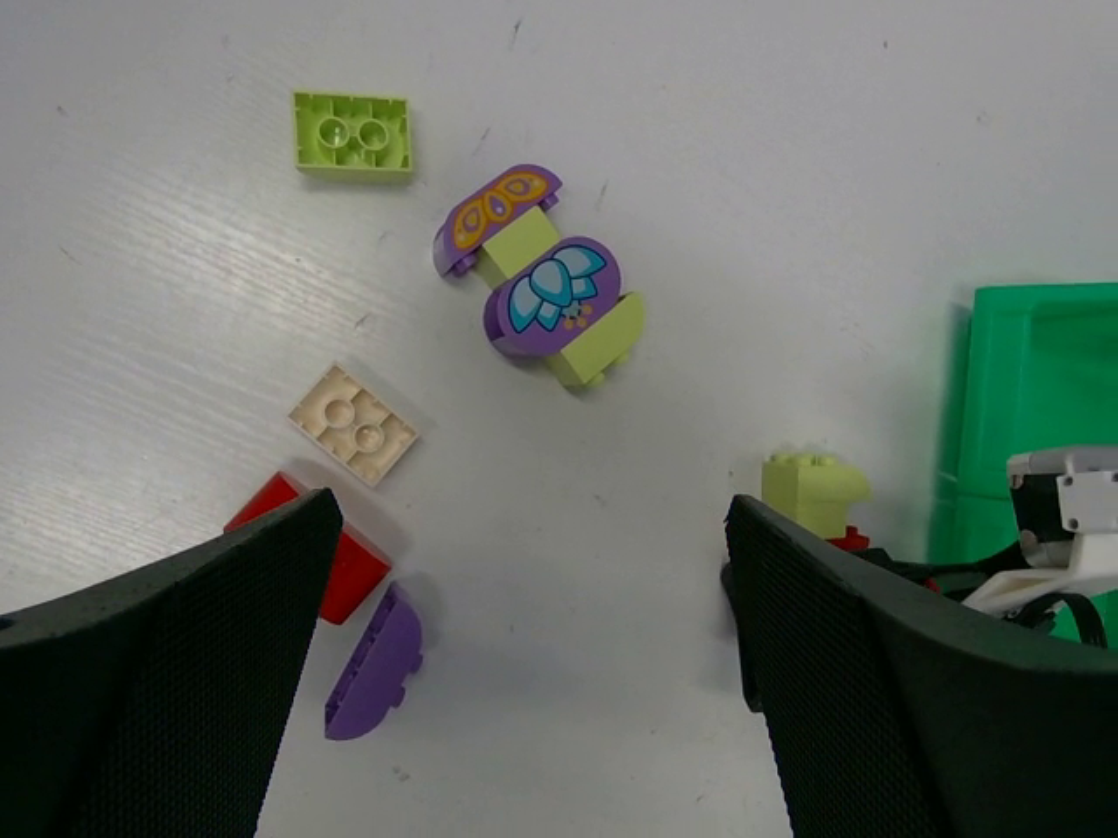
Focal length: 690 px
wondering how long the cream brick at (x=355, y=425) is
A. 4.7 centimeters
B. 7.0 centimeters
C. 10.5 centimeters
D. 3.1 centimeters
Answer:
A
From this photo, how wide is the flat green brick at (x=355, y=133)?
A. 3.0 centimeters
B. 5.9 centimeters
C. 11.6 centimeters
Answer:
A
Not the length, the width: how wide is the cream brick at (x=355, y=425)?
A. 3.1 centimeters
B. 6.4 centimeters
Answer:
A
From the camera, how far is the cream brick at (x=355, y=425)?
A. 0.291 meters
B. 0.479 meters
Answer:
A
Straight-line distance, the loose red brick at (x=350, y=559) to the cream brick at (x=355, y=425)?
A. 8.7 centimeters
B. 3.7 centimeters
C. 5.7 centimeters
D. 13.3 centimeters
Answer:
C
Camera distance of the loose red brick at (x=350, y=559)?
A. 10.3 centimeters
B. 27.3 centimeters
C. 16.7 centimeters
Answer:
B
